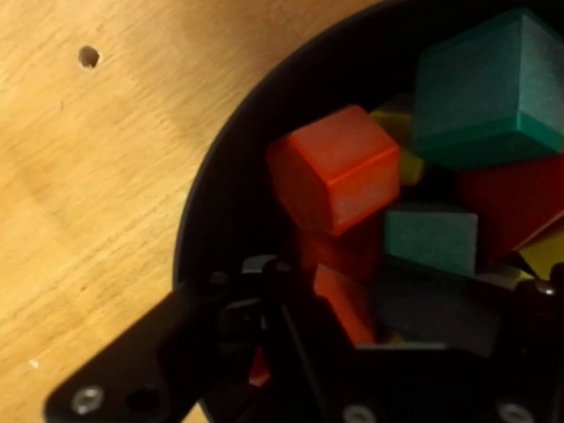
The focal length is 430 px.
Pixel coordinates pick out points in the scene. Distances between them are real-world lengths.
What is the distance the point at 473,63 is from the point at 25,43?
7.24 inches

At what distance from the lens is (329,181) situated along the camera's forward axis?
4.69 inches

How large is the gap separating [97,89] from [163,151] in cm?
4.1

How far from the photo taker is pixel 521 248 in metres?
0.13

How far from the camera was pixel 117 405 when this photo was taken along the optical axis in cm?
7.6

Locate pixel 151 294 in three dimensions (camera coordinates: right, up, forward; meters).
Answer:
(-0.062, -0.039, 0.202)

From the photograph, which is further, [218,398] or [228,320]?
[218,398]

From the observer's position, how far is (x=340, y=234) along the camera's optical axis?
12.9 centimetres

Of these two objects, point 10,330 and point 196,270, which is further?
point 10,330

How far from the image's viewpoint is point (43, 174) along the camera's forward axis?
19.9 centimetres

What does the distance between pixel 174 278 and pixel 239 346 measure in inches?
1.09

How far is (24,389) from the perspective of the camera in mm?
223

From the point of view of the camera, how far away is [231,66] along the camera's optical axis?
0.584 feet

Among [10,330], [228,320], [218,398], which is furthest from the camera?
[10,330]

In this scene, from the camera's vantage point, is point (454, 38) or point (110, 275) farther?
point (110, 275)

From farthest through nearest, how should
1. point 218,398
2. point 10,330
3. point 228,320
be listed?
1. point 10,330
2. point 218,398
3. point 228,320

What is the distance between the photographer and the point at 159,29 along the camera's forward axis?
179mm

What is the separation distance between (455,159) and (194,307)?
84mm

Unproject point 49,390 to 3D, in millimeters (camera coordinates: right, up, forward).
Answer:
(-123, -95, 221)

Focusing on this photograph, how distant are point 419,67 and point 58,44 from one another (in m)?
0.15

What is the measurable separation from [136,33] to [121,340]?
13.9 centimetres

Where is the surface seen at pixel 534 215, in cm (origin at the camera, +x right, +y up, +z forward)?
(6.9, -0.1, 12.3)

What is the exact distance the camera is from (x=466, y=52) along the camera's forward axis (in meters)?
0.12
